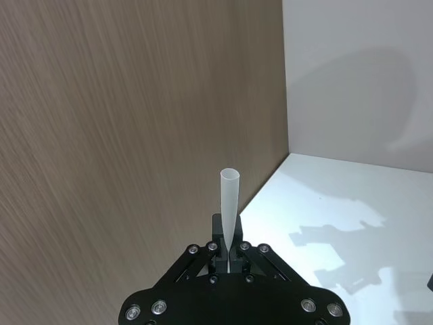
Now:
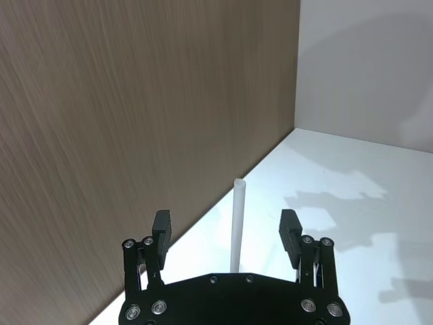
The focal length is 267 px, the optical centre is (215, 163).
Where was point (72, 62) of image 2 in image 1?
[82, 141]
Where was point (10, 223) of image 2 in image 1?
[35, 291]
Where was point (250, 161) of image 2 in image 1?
[249, 192]
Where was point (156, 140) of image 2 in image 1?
[159, 192]
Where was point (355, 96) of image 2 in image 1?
[343, 122]
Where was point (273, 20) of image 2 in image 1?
[260, 62]
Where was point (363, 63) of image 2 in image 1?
[348, 92]
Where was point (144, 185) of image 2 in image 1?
[151, 234]
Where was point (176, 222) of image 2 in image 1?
hidden
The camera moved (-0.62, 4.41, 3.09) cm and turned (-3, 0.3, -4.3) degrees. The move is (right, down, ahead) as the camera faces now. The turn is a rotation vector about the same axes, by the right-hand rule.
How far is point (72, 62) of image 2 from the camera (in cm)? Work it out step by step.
In image 1: (82, 141)
Lens distortion: small
Without the rotation = (82, 141) rotated by (3, -0.3, 4.3) degrees = (82, 117)
Parallax in y = 117 − 62 = 55 px
Pixels from centre = 117 − 163 = -46 px
Depth = (focal length × move down − pixels from centre × move ahead) / parallax = (267 × 4.41 − (-46) × 3.09) / 55 = (1177.47 − (-142.14)) / 55 = 1319.61 / 55 = 24.0 cm
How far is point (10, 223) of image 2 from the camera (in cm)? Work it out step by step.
In image 1: (35, 291)
Lens distortion: small
Without the rotation = (35, 291) rotated by (3, -0.3, 4.3) degrees = (29, 261)
Parallax in y = 261 − 223 = 38 px
Pixels from centre = 261 − 163 = 98 px
Depth = (focal length × move down − pixels from centre × move ahead) / parallax = (267 × 4.41 − 98 × 3.09) / 38 = (1177.47 − 302.82) / 38 = 874.65 / 38 = 23.0 cm
